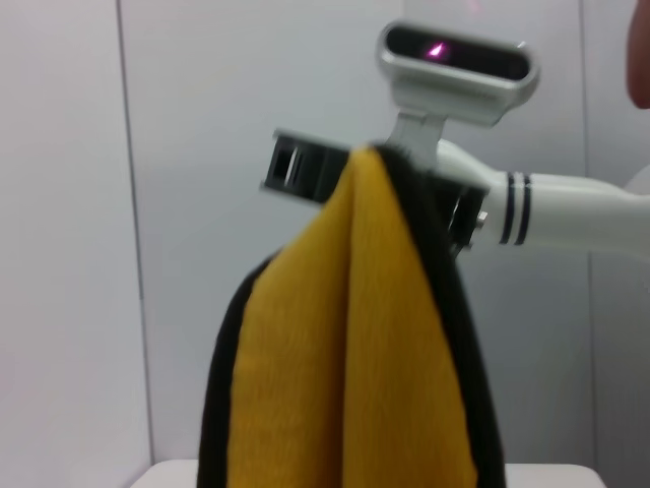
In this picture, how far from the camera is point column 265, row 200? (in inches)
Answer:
approx. 32.9 inches
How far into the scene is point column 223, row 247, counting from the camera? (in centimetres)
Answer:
approx. 83.7 centimetres
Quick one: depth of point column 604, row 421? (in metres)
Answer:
approx. 1.426 metres
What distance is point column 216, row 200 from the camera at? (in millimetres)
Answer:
approx. 836 millimetres
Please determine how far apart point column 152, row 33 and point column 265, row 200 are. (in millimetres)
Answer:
approx. 268 millimetres
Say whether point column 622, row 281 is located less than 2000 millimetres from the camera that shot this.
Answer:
yep
